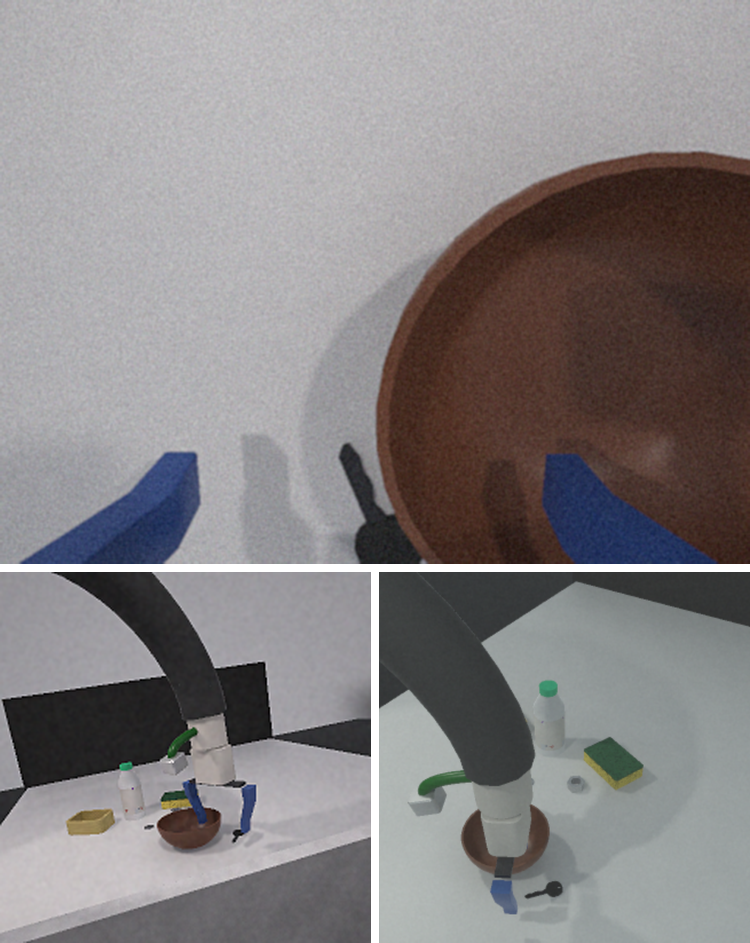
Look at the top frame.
Between point (x=501, y=91) and the key at (x=378, y=525), the nearer to the camera turns out to be point (x=501, y=91).
Looking through the camera, the bowl at (x=579, y=362) is about 6.7 inches away.
Measured from the camera, point (x=729, y=343) is 6.3 inches away.
Point (x=188, y=345) and the key at (x=378, y=525) are 3.4 inches apart.
From the lens, point (x=521, y=386) is about 6.7 inches away.
Between the bowl at (x=579, y=362) and point (x=506, y=170), the distance is 2.4 inches.
